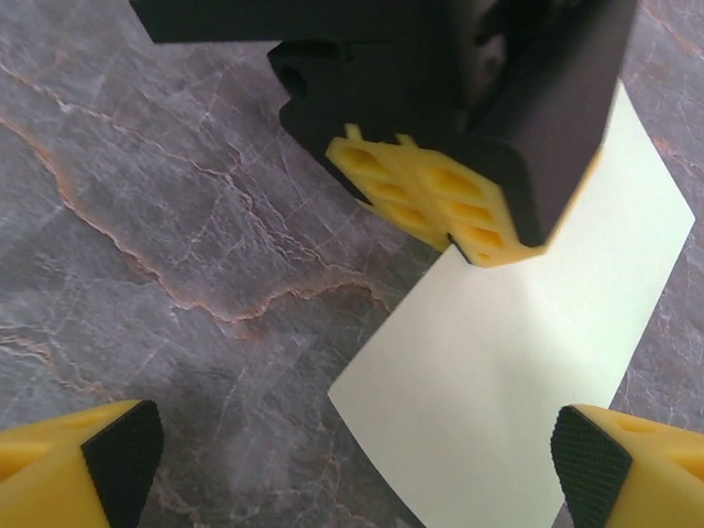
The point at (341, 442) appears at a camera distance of 12.5 cm.
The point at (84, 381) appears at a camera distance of 10.8 cm.
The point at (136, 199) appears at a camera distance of 12.5 cm.
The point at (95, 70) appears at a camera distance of 13.2 cm.
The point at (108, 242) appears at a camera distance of 11.9 cm.
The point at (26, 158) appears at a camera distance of 11.8 cm.
